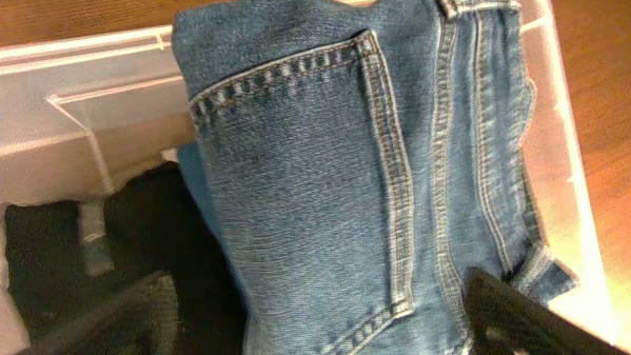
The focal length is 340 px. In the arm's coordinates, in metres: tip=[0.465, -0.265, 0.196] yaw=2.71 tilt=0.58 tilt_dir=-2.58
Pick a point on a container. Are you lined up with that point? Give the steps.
Container: at (65, 127)
Where the gripper would land: (271, 244)
Gap right in the picture ≈ -0.119 m
Gap up in the picture ≈ 0.062 m
Picture right, in the arm's axes = (cos(yaw), sin(yaw)) = (cos(2.71), sin(2.71)) = (-0.908, 0.418)
Picture up, in the arm's axes = (-sin(yaw), cos(yaw)) = (-0.418, -0.908)
Move = gap right × picture right + gap up × picture up = -0.119 × (-0.908, 0.418) + 0.062 × (-0.418, -0.908) = (0.082, -0.106) m
Goal = tip + move = (0.465, -0.265) + (0.082, -0.106) = (0.547, -0.371) m
Distance to move = √(0.082² + (-0.106)²) = 0.134 m
Lined up (within 0.02 m)? 0.134 ≥ 0.02, so no
